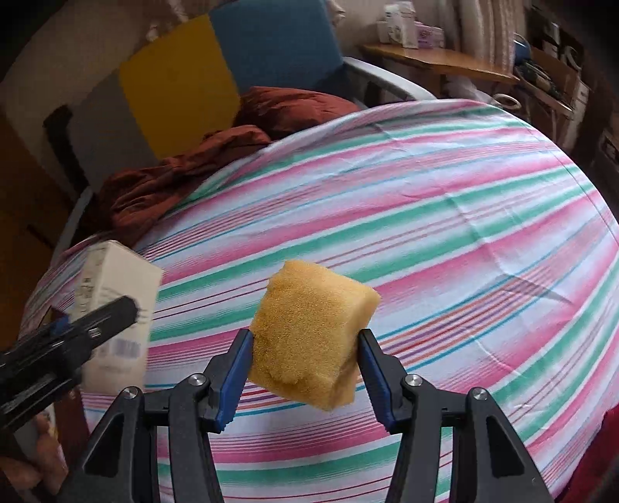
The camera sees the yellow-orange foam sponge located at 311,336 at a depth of 4 inches.
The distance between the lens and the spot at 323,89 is 25 inches.
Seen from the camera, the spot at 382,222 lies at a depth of 8 inches.
